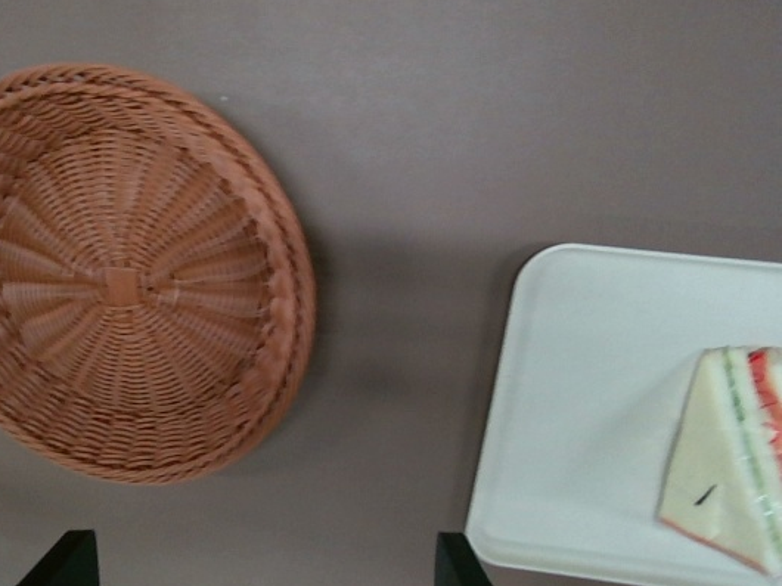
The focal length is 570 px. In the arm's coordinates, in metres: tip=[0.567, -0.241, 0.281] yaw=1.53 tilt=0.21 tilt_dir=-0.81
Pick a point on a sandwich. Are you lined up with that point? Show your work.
Sandwich: at (732, 459)
Spot straight below the gripper: (349, 308)
Gap right in the image: about 0.256 m
Gap up in the image: about -0.083 m
Image right, in the arm's axes = (cos(yaw), sin(yaw)) = (cos(1.53), sin(1.53)) = (0.041, 0.999)
Image up, in the arm's axes = (-sin(yaw), cos(yaw)) = (-0.999, 0.041)
Move = gap right * image right + gap up * image up = 0.256 * (0.041, 0.999) + (-0.083) * (-0.999, 0.041) = (0.093, 0.252) m
Goal = tip + move = (0.567, -0.241) + (0.093, 0.252) = (0.660, 0.011) m
Distance to move = sqrt(0.093^2 + 0.252^2) = 0.269 m
Lined up (within 0.02 m)? 0.269 >= 0.02, so no
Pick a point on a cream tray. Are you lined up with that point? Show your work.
Cream tray: at (576, 405)
Spot straight below the gripper: (349, 308)
Gap right in the image: about 0.170 m
Gap up in the image: about -0.070 m
Image right, in the arm's axes = (cos(yaw), sin(yaw)) = (cos(1.53), sin(1.53)) = (0.041, 0.999)
Image up, in the arm's axes = (-sin(yaw), cos(yaw)) = (-0.999, 0.041)
Move = gap right * image right + gap up * image up = 0.170 * (0.041, 0.999) + (-0.070) * (-0.999, 0.041) = (0.077, 0.167) m
Goal = tip + move = (0.567, -0.241) + (0.077, 0.167) = (0.644, -0.074) m
Distance to move = sqrt(0.077^2 + 0.167^2) = 0.184 m
Lined up (within 0.02 m)? 0.184 >= 0.02, so no
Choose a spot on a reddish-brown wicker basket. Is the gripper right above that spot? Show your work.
Reddish-brown wicker basket: at (111, 273)
Spot straight below the gripper: (349, 308)
Gap right in the image: about -0.176 m
Gap up in the image: about 0.027 m
Image right, in the arm's axes = (cos(yaw), sin(yaw)) = (cos(1.53), sin(1.53)) = (0.041, 0.999)
Image up, in the arm's axes = (-sin(yaw), cos(yaw)) = (-0.999, 0.041)
Move = gap right * image right + gap up * image up = -0.176 * (0.041, 0.999) + 0.027 * (-0.999, 0.041) = (-0.034, -0.175) m
Goal = tip + move = (0.567, -0.241) + (-0.034, -0.175) = (0.533, -0.416) m
Distance to move = sqrt((-0.034)^2 + (-0.175)^2) = 0.178 m
Lined up (within 0.02 m)? 0.178 >= 0.02, so no
